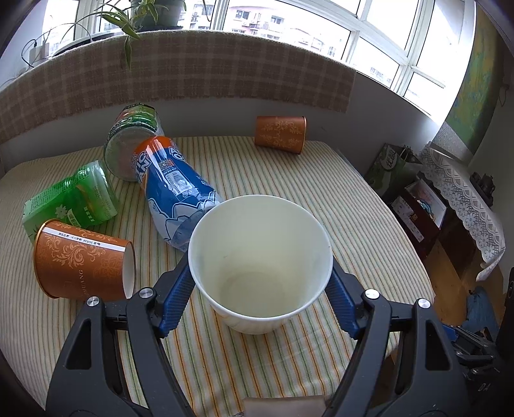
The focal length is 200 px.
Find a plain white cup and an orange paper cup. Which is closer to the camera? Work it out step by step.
Plain white cup: at (261, 259), depth ≈ 15.1 cm
Orange paper cup: at (279, 132), depth ≈ 31.8 cm
Compare the depths: 15.1 < 31.8
Closer: plain white cup
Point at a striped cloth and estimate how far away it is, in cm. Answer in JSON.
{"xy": [220, 365], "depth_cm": 12.0}
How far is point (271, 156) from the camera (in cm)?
33.8
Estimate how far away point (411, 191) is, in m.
0.566
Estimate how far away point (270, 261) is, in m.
0.151
